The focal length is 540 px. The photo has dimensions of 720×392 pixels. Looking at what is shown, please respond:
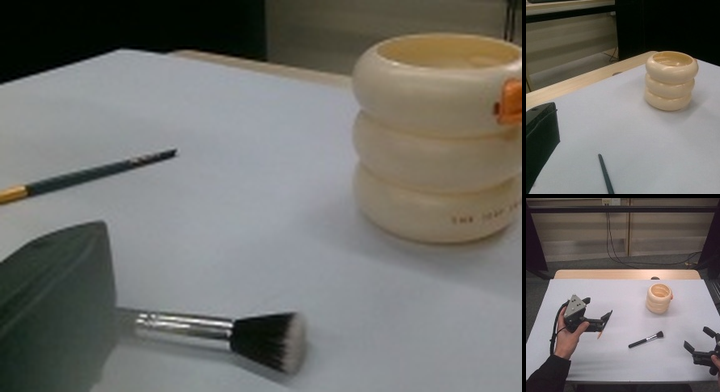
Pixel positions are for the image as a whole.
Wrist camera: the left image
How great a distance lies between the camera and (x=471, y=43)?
0.311 meters

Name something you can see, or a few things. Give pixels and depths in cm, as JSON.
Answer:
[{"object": "pencil", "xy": [68, 178], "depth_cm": 39.9}, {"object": "cup", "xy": [441, 140], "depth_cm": 26.5}, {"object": "small orange knob", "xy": [513, 101], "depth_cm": 24.8}]

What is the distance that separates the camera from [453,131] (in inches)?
10.15

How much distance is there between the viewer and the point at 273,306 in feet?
0.870

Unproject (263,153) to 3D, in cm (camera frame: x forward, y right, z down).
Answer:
(42.4, 0.3, -3.3)

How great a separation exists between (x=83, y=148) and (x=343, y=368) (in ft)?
1.030

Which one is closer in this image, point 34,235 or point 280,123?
point 34,235

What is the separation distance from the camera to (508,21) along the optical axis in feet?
4.619

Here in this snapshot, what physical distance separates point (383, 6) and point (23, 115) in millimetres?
1330

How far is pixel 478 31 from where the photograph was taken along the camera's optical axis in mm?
1470

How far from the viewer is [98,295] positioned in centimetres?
8.2

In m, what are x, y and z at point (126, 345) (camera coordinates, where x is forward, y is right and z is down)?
(0.252, -0.060, 0.068)

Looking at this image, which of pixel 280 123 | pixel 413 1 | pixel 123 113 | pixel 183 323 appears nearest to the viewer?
pixel 183 323

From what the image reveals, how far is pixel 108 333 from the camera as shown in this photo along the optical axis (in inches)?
3.36

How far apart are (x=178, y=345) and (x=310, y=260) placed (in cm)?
8.5

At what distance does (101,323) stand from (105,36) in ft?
3.648

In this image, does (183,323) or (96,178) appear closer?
(183,323)

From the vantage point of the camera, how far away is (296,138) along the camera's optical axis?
1.461 ft
